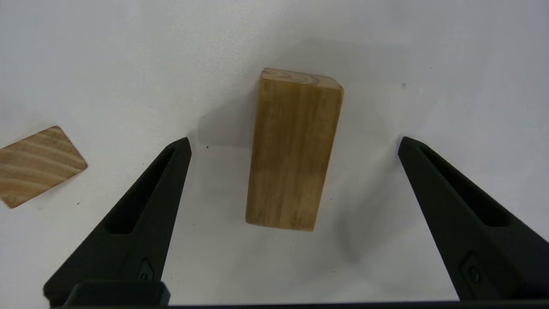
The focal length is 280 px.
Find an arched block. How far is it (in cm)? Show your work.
Position in the image: (294, 150)
Endpoints: (252, 145), (330, 156)
Span in the image = √((330 - 252)² + (156 - 145)²) = 79 px
Physical span ≈ 2.9 cm
Distance = focal length · physical span / span in the image = 280 · 2.9 / 79 = 10.3 cm
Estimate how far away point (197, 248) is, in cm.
15.9
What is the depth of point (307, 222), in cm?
11.4
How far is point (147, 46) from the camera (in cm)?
11.5
